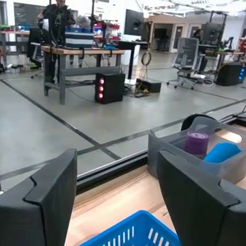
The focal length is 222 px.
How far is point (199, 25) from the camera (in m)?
5.005
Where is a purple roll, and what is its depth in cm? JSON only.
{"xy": [196, 143], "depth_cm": 45.8}
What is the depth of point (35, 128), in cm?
271.4
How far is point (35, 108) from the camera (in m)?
3.343
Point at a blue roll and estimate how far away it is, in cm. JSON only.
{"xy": [222, 151], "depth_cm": 37.7}
